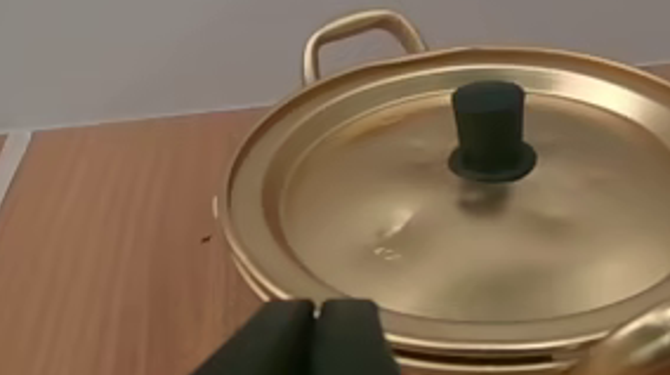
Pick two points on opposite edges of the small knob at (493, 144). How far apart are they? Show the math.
Physical span ≈ 3.1 cm
Opposite edges: (493, 81), (493, 182)
Apparent span = 182 - 81 = 101 px
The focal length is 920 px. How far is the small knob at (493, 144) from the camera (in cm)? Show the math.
Distance = focal length × physical span / apparent span = 920 × 3.1 / 101 = 28.2 cm
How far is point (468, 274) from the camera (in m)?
0.251
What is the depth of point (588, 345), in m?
0.220
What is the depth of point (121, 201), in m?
0.422
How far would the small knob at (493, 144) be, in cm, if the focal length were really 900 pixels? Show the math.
Distance = focal length × physical span / apparent span = 900 × 3.1 / 101 = 27.6 cm
